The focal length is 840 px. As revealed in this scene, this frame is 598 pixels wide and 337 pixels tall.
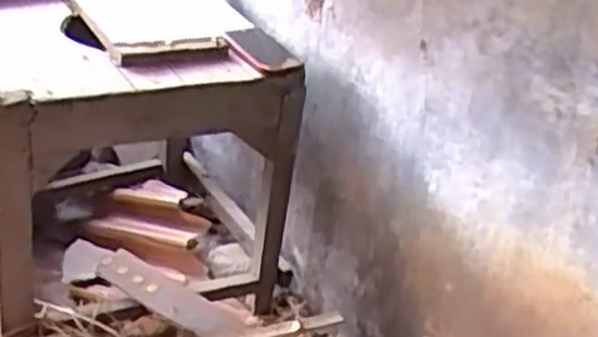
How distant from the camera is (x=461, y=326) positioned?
1.082 m

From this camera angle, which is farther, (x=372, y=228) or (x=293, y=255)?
(x=293, y=255)

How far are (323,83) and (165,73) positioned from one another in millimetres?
262

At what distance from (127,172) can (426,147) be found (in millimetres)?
775

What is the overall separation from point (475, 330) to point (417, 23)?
39.7cm

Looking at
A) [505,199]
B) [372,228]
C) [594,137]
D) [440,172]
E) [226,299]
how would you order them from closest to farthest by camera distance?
[594,137]
[505,199]
[440,172]
[372,228]
[226,299]

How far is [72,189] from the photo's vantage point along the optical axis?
1.663 metres

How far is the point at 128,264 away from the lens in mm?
1353

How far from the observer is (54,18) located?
50.57 inches

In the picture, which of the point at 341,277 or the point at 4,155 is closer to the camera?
the point at 4,155

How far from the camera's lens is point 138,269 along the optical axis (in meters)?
1.341

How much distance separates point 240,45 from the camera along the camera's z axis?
1236 millimetres

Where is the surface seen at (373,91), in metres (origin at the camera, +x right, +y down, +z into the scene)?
(0.104, -0.108, 1.168)

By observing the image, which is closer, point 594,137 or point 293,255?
point 594,137

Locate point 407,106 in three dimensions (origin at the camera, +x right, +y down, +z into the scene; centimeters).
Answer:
(14.4, -8.3, 111.2)

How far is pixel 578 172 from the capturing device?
86.2 centimetres

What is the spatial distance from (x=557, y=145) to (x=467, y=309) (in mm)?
291

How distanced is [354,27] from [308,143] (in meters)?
0.245

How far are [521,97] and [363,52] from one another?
1.069ft

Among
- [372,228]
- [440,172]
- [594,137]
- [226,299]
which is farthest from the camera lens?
[226,299]

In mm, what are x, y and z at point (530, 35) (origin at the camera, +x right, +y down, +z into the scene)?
(248, -142, 896)

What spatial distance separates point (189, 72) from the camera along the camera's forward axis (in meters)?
1.160

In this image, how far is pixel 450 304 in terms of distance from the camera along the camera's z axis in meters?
1.095
